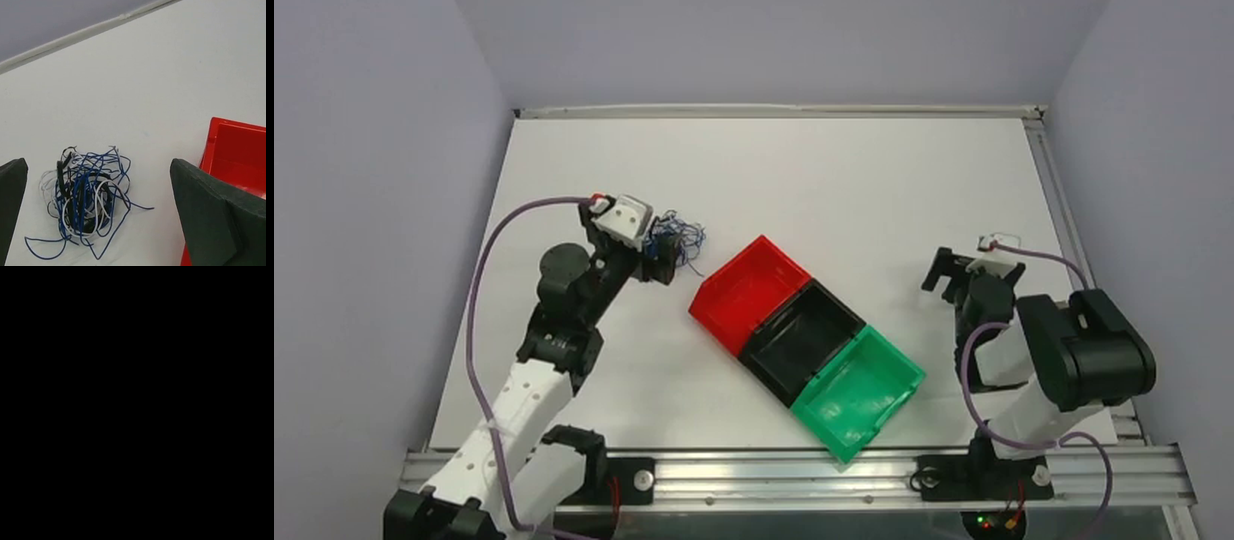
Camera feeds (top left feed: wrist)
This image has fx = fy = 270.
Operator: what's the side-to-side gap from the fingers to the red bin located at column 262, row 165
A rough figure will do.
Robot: Right by 204 millimetres.
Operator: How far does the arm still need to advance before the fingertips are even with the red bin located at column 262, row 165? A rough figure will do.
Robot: Roughly 100 millimetres.
